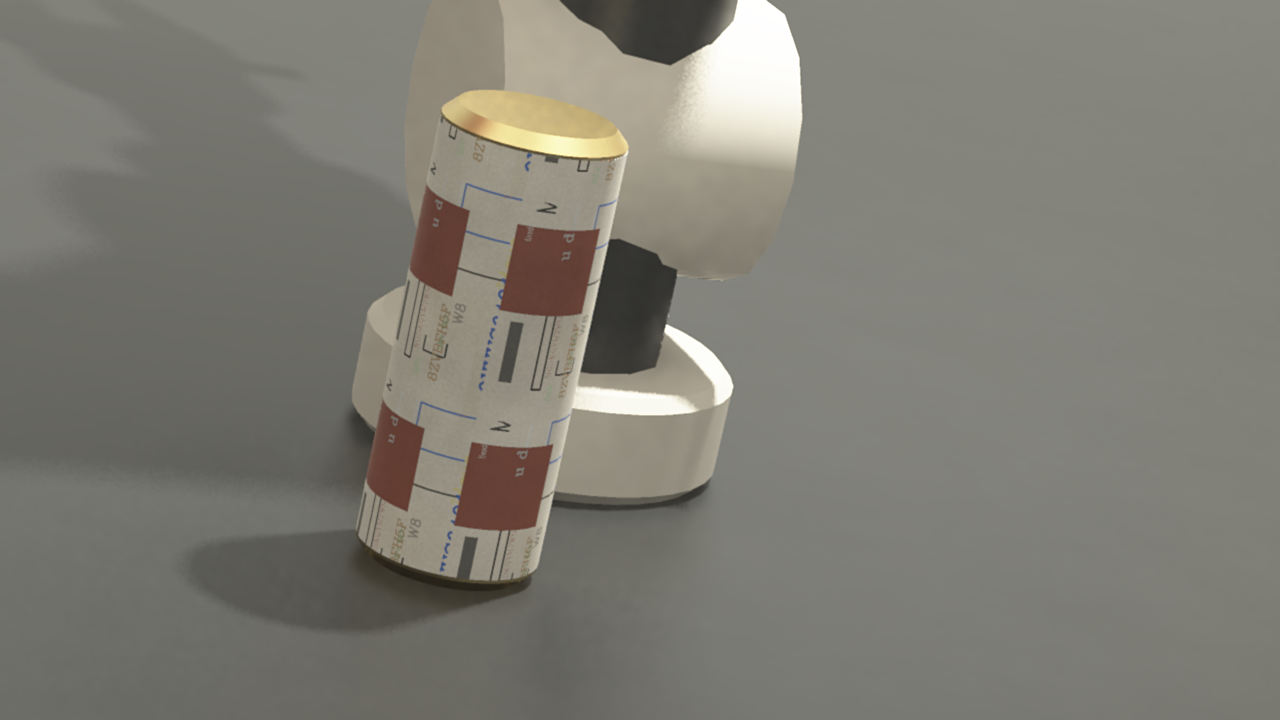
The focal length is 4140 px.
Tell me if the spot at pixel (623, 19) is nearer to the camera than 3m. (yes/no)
Yes
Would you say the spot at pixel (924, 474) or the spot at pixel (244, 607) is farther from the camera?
The spot at pixel (924, 474)
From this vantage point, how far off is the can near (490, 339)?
1.14m
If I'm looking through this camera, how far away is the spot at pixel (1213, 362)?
1.58m
